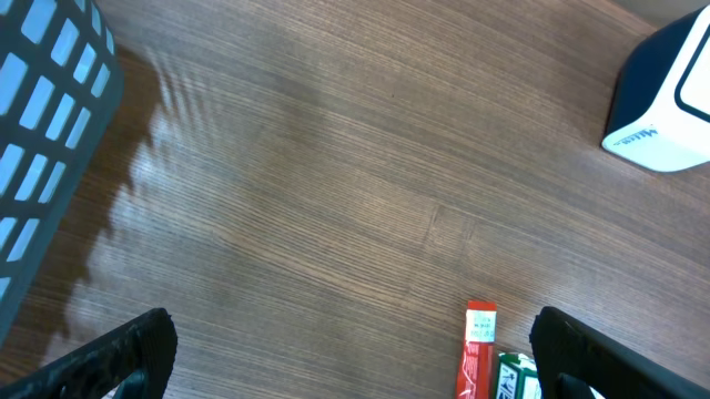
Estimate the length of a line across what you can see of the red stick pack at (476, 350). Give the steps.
True size ~ 2.6 cm
Endpoints: (463, 349), (493, 352)
Apparent size = sqrt((493 - 463)**2 + (352 - 349)**2) = 30 px
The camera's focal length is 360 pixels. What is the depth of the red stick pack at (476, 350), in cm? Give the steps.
Depth = focal length * true size / apparent size = 360 * 2.6 / 30 = 31.2 cm
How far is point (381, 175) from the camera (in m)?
0.312
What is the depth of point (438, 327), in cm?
30.3
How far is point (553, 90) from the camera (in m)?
0.355
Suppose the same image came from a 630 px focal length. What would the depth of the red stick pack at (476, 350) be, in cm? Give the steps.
Depth = focal length * true size / apparent size = 630 * 2.6 / 30 = 54.6 cm
